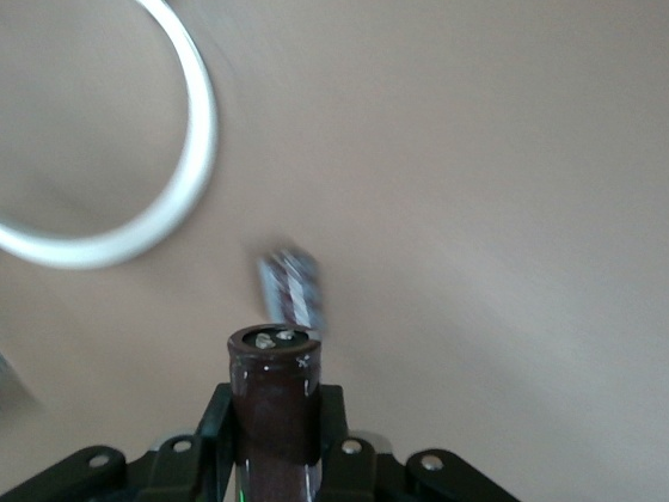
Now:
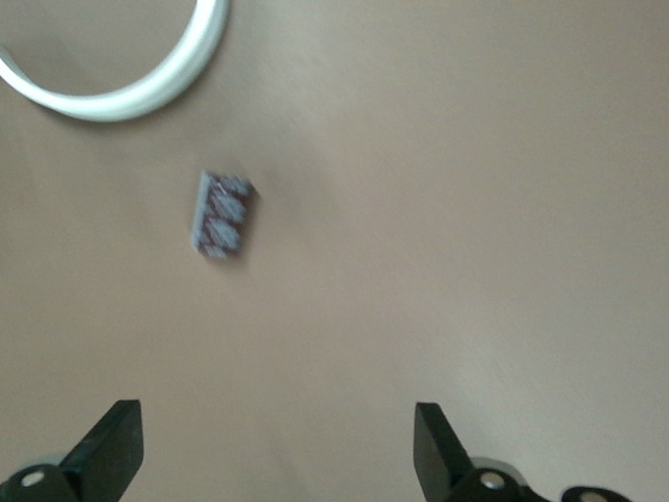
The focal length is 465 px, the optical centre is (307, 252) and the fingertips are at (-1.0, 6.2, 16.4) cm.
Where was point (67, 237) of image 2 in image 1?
[145, 371]
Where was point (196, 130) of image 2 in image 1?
[229, 219]
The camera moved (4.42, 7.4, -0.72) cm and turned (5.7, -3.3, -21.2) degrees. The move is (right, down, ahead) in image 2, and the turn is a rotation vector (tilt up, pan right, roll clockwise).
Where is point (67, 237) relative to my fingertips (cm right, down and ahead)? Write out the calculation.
In image 1: (145, 371)
Lens distortion: small
Without the rotation = (145, 371) rotated by (-5.7, 3.3, 21.2) degrees = (130, 355)
Parallax in y = 355 - 237 = 118 px
Pixels from centre = 355 - 252 = 103 px
Depth = (focal length * move down - pixels from centre * move ahead) / parallax = (465 * 7.4 - 103 * (-0.72)) / 118 = (3441 - (-74.16)) / 118 = 3515.16 / 118 = 29.8 cm
Right of the camera: about -15.6 cm
Down from the camera: about -1.0 cm
Offset = (right, down, depth) - fingertips = (-15.6, -1.0, 29.8) - (-1.0, 6.2, 16.4) = (-14.6, -7.2, 13.4) cm
Between the fingers? no
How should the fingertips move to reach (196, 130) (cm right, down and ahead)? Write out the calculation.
In image 1: (229, 219)
Lens distortion: small
Without the rotation = (229, 219) rotated by (-5.7, 3.3, 21.2) degrees = (265, 244)
Parallax in y = 244 - 130 = 114 px
Pixels from centre = 244 - 252 = -8 px
Depth = (focal length * move down - pixels from centre * move ahead) / parallax = (465 * 7.4 - (-8) * (-0.72)) / 114 = (3441 - 5.76) / 114 = 3435.24 / 114 = 30.1 cm
Right of the camera = (x - centre x) * depth / focal length = (196 - 307) * 30.1 / 465 = -7.2 cm
Down from the camera = (y - centre y) * depth / focal length = (130 - 252) * 30.1 / 465 = -7.9 cm
Offset = (right, down, depth) - fingertips = (-7.2, -7.9, 30.1) - (-1.0, 6.2, 16.4) = (-6.2, -14.1, 13.7) cm
Between the fingers? no
